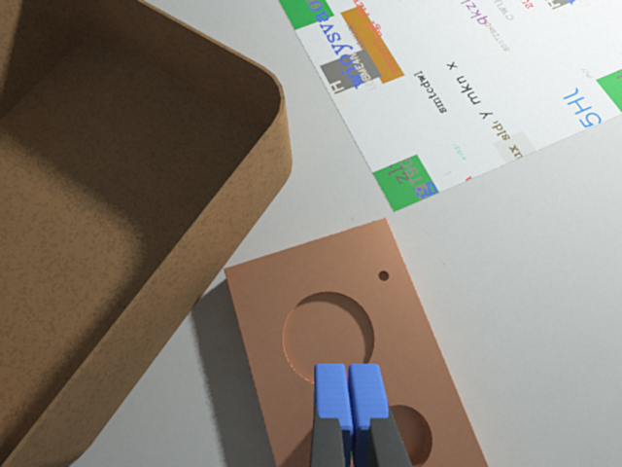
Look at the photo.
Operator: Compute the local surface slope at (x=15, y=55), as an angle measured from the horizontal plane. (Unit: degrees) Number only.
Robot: 90
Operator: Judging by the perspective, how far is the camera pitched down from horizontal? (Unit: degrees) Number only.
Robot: 72
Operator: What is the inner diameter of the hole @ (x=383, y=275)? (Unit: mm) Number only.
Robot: 6
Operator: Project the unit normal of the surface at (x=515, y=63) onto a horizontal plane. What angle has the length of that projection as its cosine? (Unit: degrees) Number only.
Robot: 90
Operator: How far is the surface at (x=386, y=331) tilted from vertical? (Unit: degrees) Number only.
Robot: 90
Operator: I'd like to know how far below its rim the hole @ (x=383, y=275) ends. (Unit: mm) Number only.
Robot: 5
